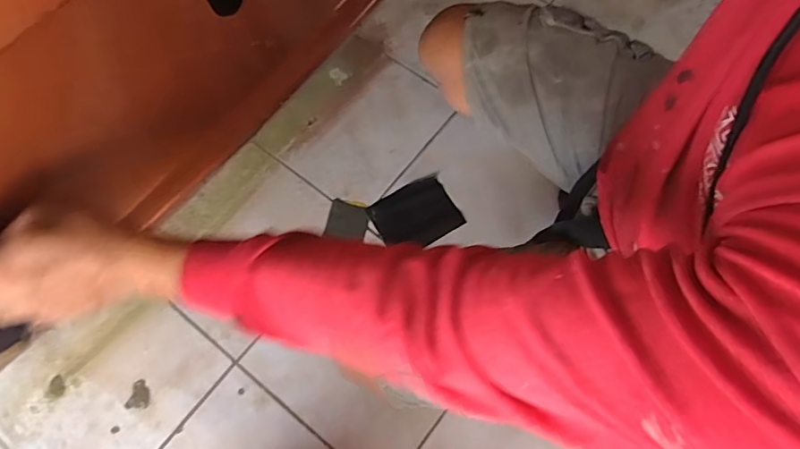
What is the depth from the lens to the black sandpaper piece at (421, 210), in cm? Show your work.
Opposite edges: (379, 237), (449, 196)
True size parallel to the image plane ≈ 13.9 cm
Apparent size = √((449 - 379)² + (237 - 196)²) = 81 px
Focal length ≈ 500 px
Distance = focal length · true size / apparent size = 500 · 13.9 / 81 = 85.8 cm
